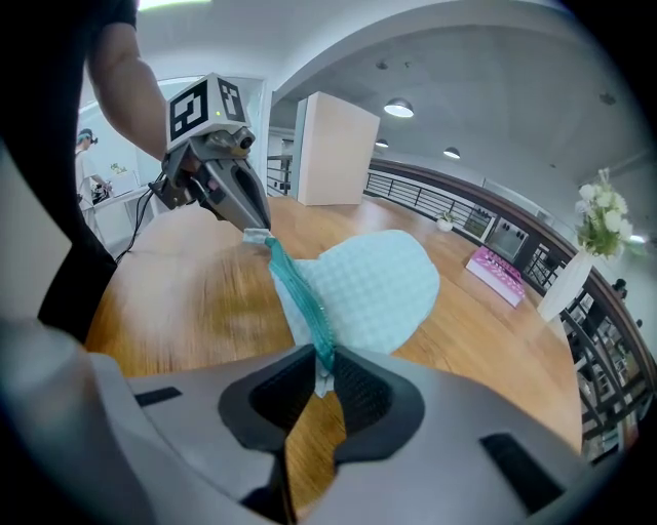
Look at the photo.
Q: Estimate how far from the lens point column 246, row 182 is. No need to be exact.
A: Its depth is about 0.18 meters.
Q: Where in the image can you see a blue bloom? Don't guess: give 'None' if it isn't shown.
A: None
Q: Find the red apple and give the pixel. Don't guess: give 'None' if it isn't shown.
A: None
Q: Please report the distance between the lens and point column 382, row 156. No need to be exact.
A: The depth is 5.52 meters.
Q: Point to a teal zipper, then give the depth in m. Don't guess: give 'None' if it isn't shown.
A: column 299, row 292, 0.14 meters
